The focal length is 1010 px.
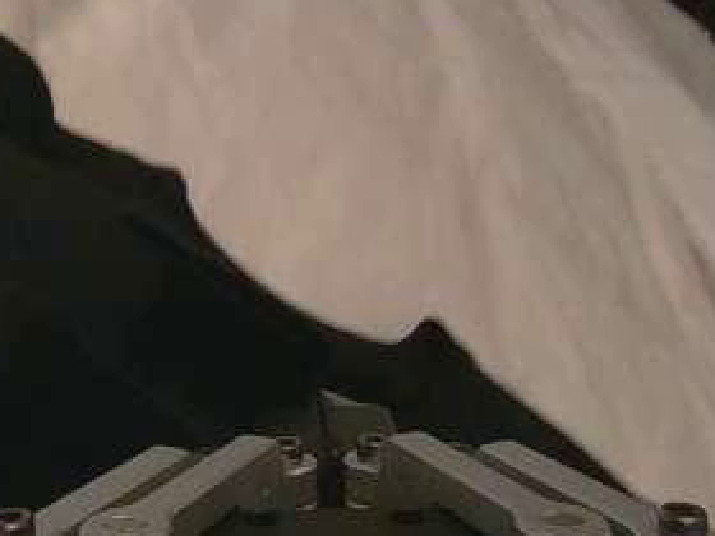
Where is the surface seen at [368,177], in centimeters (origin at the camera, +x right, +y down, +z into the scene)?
(0.6, -5.0, 55.4)

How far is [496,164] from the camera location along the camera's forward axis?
0.716 metres

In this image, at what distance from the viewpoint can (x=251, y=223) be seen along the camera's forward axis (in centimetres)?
44.3

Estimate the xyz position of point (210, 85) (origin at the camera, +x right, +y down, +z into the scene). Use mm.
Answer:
(-72, -89, 481)

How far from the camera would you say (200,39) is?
504mm

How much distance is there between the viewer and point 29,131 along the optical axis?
0.322 m

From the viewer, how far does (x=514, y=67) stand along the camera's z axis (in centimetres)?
91.1

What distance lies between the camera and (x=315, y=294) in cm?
44.9

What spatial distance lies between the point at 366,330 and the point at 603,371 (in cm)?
23.2

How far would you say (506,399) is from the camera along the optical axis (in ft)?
1.731

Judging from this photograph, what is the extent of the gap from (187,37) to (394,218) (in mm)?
146

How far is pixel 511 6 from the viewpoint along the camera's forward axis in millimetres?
1211

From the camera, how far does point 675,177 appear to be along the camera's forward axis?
108.1cm

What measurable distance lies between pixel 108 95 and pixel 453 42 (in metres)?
0.477

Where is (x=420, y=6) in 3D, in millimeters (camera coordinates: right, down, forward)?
(52, -222, 850)

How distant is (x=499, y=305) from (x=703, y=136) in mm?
632
